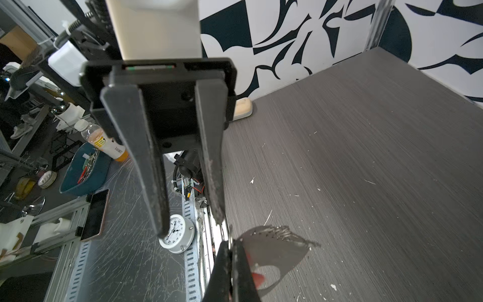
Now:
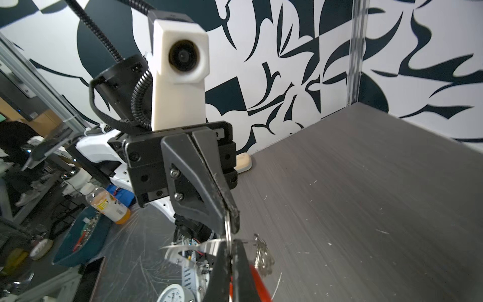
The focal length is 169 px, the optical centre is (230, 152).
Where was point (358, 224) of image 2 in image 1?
[348, 174]
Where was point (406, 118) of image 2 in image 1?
[426, 70]
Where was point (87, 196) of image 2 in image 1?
[82, 132]
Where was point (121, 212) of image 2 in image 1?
[119, 150]
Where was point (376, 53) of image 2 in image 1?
out of view
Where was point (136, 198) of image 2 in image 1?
moved
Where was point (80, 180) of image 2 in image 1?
[73, 116]
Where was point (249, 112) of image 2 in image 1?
[255, 50]
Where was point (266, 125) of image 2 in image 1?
[272, 68]
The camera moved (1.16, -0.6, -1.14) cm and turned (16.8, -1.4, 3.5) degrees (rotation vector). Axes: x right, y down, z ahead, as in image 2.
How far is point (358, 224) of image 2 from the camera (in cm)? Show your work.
Match in image 1: (348, 174)
Lens distortion: small
Corrected for the turn = (348, 174) rotated by (-16.8, 1.4, -3.5) degrees = (367, 220)
Disparity in x = 367 - 358 = 9 px, too small to triangulate
Estimated depth: about 41.2 cm
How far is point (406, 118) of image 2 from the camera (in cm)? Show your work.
Match in image 1: (426, 70)
Lens distortion: small, but non-square pixels can throw off triangulation
Estimated depth: about 59.4 cm
